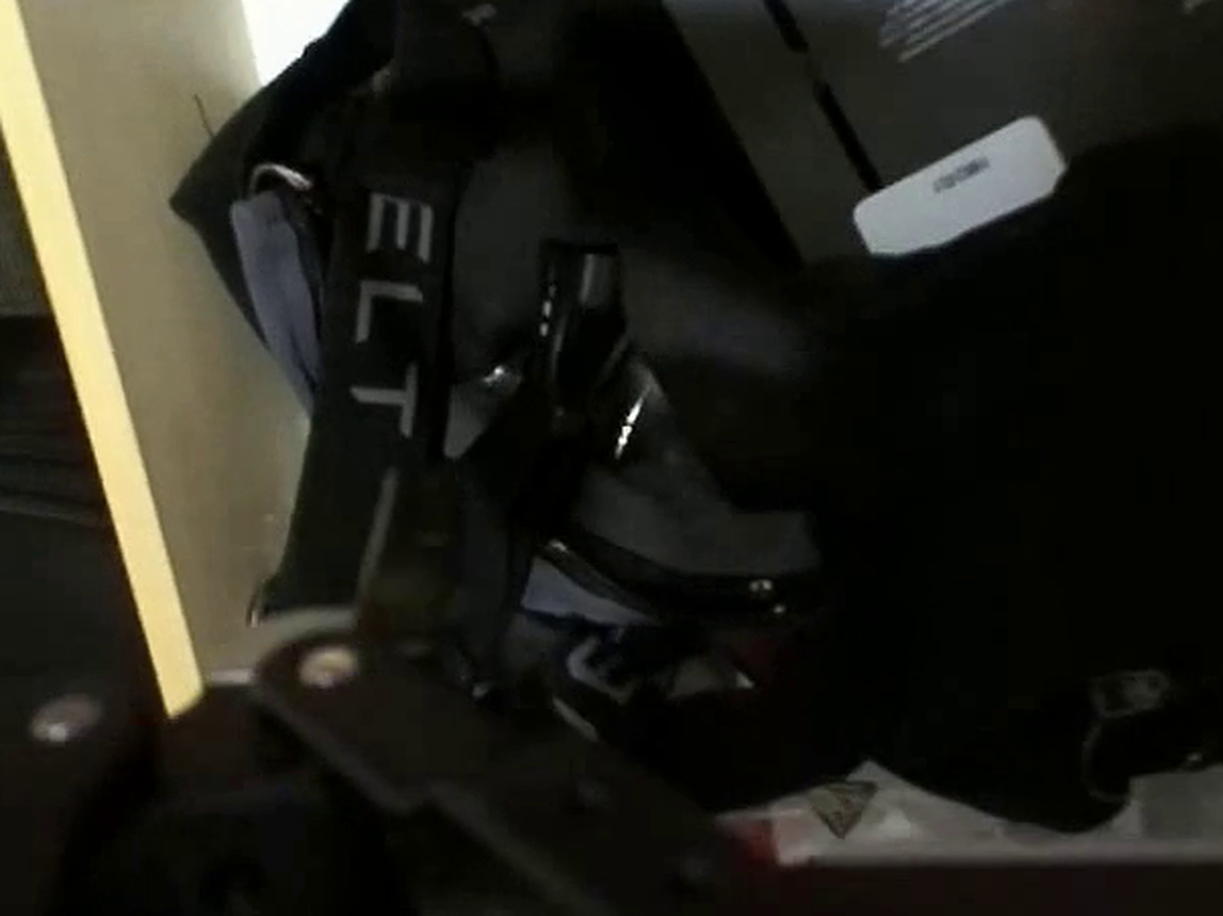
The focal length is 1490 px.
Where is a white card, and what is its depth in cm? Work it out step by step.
Location: (996, 177)
Edge pixels: (864, 240), (1055, 145)
Span in pixels = √((1055 - 864)² + (240 - 145)²) = 213 px
Real span ≈ 3.8 cm
Distance = focal length × real span / span in pixels = 1490 × 3.8 / 213 = 26.6 cm
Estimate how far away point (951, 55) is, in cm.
27.1
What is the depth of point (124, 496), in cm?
33.5
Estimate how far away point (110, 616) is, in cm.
91.1
